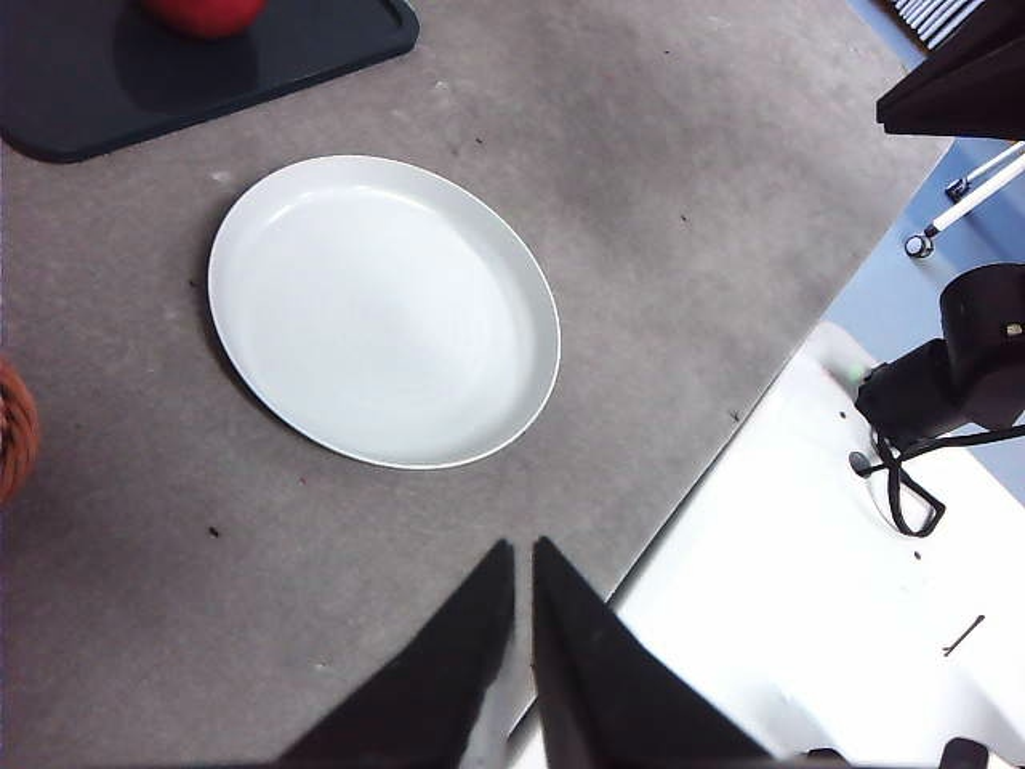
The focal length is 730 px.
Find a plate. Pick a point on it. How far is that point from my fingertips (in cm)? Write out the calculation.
Where the fingertips would meet: pixel (530, 560), depth: about 12.3 cm
Plate: pixel (386, 313), depth: about 39.4 cm
Forward = object depth - fingertip depth = 39.4 - 12.3 = 27.1 cm
Right of the fingertips: about -7.6 cm
Down from the fingertips: about -6.9 cm
Distance = sqrt(forward^2 + right^2 + down^2) = sqrt(27.1^2 + (-7.6)^2 + (-6.9)^2) = 29.0 cm
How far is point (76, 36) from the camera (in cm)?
37.9
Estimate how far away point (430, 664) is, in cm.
8.3
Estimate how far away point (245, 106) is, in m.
0.413
